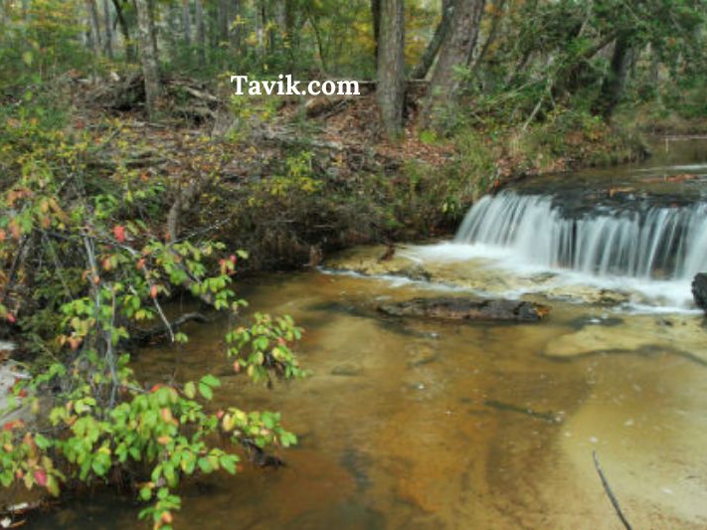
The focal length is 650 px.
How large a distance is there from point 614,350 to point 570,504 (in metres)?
2.62

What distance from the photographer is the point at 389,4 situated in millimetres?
12871

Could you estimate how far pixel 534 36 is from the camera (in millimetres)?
14081

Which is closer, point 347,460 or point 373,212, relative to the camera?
point 347,460

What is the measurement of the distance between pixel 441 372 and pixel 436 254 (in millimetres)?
4472

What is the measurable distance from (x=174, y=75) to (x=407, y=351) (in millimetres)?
10163

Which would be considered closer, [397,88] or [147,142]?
[147,142]

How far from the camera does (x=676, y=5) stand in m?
12.1

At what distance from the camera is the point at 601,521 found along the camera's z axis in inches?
141

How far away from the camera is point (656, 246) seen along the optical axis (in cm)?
867

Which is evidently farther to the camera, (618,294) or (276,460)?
(618,294)

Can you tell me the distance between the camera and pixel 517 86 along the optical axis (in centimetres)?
1402

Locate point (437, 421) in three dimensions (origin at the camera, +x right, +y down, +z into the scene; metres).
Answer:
(0.61, 1.14, 4.76)

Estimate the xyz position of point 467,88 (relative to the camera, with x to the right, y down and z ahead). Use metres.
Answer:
(2.39, -3.68, 13.57)

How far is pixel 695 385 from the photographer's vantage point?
5.26m

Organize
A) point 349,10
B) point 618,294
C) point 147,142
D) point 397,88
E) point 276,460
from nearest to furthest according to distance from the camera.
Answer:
point 276,460 < point 618,294 < point 147,142 < point 397,88 < point 349,10

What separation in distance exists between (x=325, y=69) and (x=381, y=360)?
13.3 m

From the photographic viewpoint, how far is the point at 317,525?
142 inches

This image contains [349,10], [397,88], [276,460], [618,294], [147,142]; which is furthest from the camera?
[349,10]

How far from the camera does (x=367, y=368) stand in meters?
5.75

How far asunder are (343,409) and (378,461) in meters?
0.79

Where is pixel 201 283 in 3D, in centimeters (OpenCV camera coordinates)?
(-86, 11, 370)

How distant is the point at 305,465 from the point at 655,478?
7.11 feet
